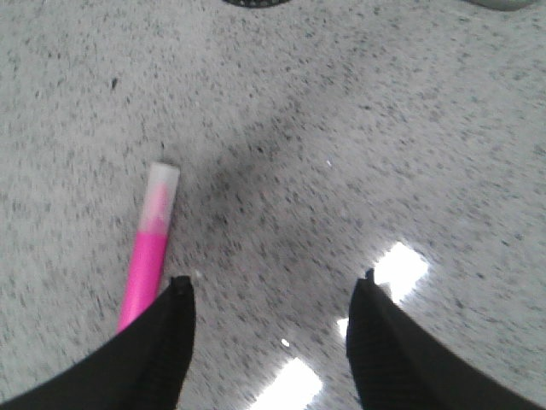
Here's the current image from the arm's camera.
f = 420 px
The magenta pen near 149,254: left or right of the hand?
Left.
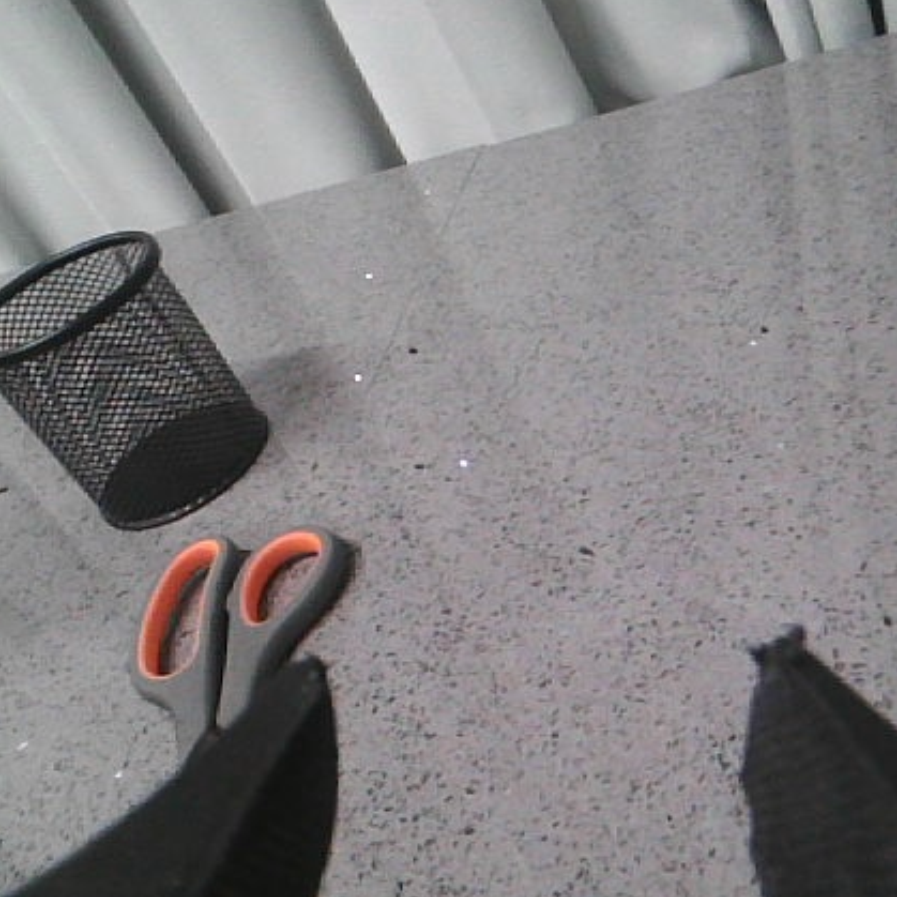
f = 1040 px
The bin near 110,377: left or right of the hand?
Left.
